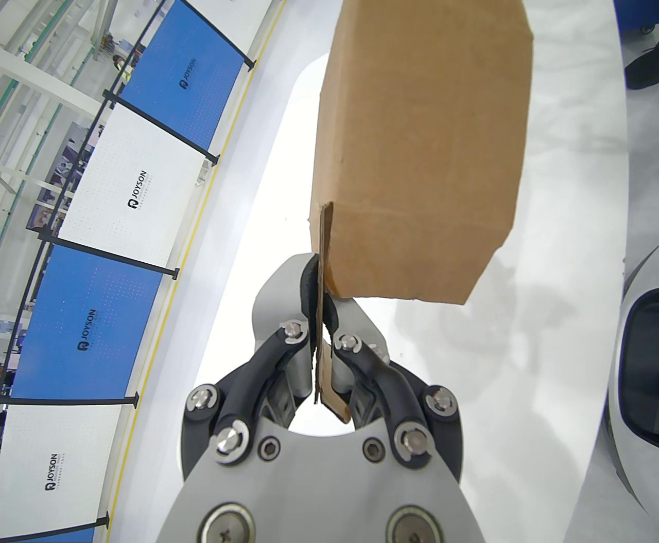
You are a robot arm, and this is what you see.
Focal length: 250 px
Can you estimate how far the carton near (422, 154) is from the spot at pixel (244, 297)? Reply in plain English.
As the crow flies, the spot at pixel (244, 297) to the carton near (422, 154) is 45.9 cm.

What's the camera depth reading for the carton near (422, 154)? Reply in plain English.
The z-distance from the camera to the carton near (422, 154) is 9.0 cm.

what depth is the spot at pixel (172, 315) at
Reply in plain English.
The camera depth at the spot at pixel (172, 315) is 234.6 cm.

